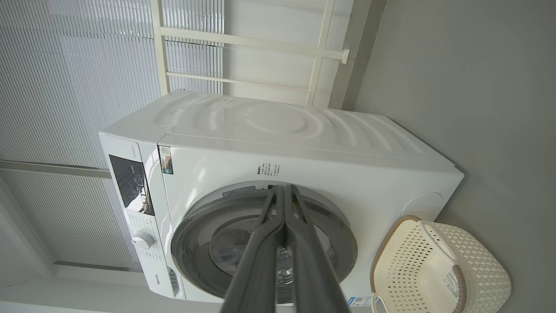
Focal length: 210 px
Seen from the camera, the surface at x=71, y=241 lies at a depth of 216.6 centimeters.
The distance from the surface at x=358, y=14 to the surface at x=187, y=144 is 116.2 centimeters.
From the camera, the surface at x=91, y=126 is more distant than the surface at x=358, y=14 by 45.9 centimeters.
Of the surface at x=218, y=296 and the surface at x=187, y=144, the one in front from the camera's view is the surface at x=187, y=144.
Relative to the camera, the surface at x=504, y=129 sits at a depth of 42.7 centimeters.
